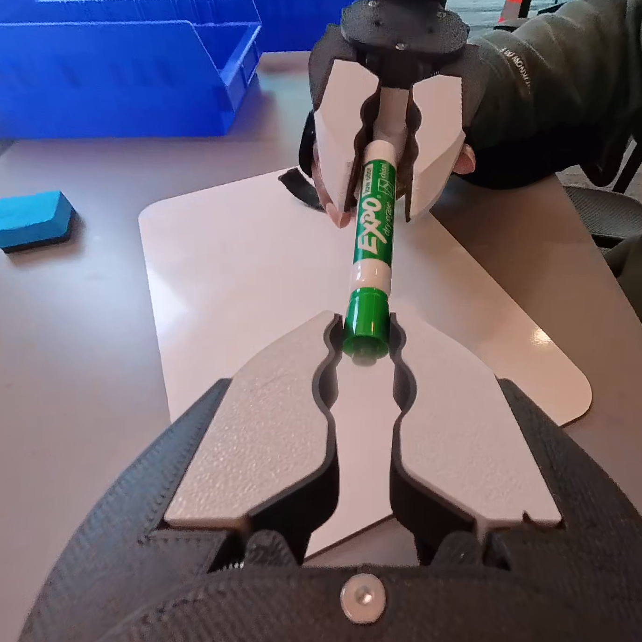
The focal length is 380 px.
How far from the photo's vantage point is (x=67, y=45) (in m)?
0.387

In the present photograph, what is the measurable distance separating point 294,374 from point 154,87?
1.393 ft

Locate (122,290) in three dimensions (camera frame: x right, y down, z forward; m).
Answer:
(-0.143, -0.020, 0.299)

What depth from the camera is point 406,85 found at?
22.7 centimetres

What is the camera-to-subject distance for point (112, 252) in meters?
0.330

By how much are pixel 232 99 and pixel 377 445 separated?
386 mm

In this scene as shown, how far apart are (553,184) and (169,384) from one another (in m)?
0.361

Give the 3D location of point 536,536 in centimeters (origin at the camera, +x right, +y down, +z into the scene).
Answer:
(3.5, 3.5, 5.5)

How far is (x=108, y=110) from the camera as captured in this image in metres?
0.438

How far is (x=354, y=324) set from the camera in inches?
5.25

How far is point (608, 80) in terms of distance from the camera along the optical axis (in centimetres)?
31.0

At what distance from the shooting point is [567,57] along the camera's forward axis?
1.005 ft

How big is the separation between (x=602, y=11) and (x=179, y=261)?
0.404 metres

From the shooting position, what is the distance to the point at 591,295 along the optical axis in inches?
9.62

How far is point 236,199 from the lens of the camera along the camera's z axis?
361 millimetres

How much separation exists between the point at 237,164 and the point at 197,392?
0.860ft

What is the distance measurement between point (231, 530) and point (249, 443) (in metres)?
0.018

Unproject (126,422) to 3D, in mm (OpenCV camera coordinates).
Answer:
(-109, 60, 227)
